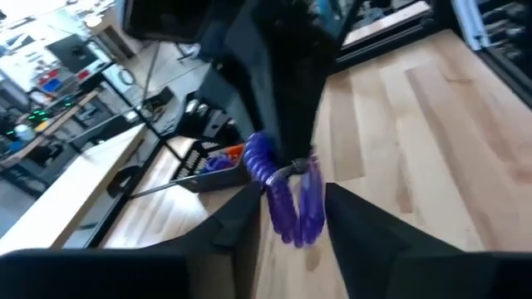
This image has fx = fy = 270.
<question>Estimate the vertical offset, in the tool frame, from the end-effector axis to the purple coil @ column 300, row 228. Report lengths in centimeters. Answer in JSON. Positive means up.</question>
<answer>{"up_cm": -0.8}</answer>
<question>Is the dark basket @ column 219, row 179 leftward or rightward of the gripper? Answer in JSON.</question>
<answer>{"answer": "left"}</answer>
<question>From this vantage point, how far off is the purple coil @ column 300, row 228, in centimeters? Answer in JSON.</question>
<answer>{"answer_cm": 10.4}</answer>
<question>60 cm forward along the gripper axis — would that still leave it short of the dark basket @ column 219, row 179? Answer in JSON.</question>
<answer>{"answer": false}</answer>
